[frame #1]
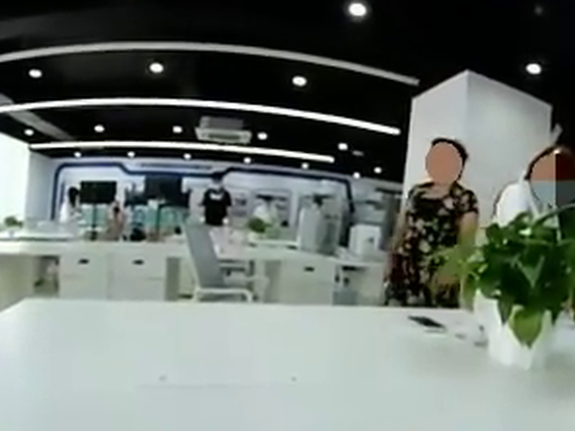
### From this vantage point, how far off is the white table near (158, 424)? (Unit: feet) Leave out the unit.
1.4

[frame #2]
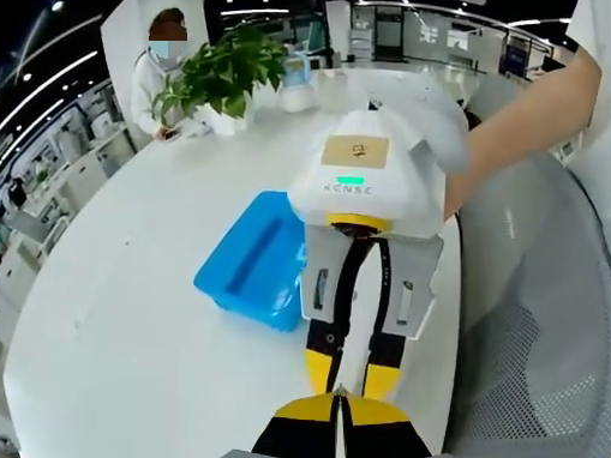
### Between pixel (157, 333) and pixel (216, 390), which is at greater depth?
pixel (157, 333)

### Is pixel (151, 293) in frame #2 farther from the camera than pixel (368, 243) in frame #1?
No.

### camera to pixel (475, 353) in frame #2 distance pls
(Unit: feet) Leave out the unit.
0.7

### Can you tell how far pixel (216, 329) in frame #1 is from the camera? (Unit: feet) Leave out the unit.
2.8

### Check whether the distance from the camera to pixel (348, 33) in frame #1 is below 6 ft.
No.

